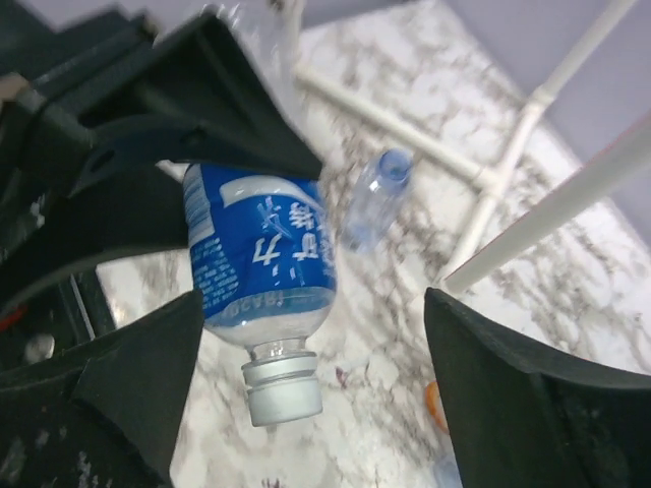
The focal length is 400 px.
Sliding a ruler held flat across the picture from its bottom edge upward, which of the white pipe at (627, 155) or the blue label at (260, 246) does the ruler reach first? The blue label
Scanning the photo from the right edge inward, does the white pipe at (627, 155) show up earlier than the blue label at (260, 246)? Yes
For a narrow frame that holds only half the photo, right or left, which half should go in so the white pipe at (627, 155) is included? Right
Ranking the objects by how close they appear to the image's bottom edge, closest first, does the white pipe at (627, 155) rank above the blue label at (260, 246)? No
